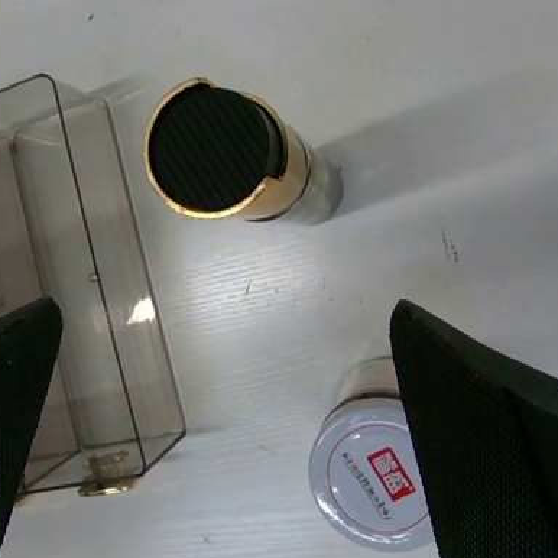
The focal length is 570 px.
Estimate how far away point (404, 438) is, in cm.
22.7
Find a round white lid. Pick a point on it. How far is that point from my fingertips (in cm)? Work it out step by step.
Where the fingertips would meet: at (223, 311), depth ~ 14.9 cm
Round white lid: at (366, 482), depth ~ 23.2 cm
Ahead = object depth - fingertip depth = 23.2 - 14.9 = 8.3 cm
Right of the fingertips ~ 5.5 cm
Down from the fingertips ~ 8.1 cm
Distance = sqrt(ahead**2 + right**2 + down**2) = sqrt(8.3**2 + 5.5**2 + 8.1**2) = 12.8 cm
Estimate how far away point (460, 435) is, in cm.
10.0
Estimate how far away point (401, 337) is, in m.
0.137
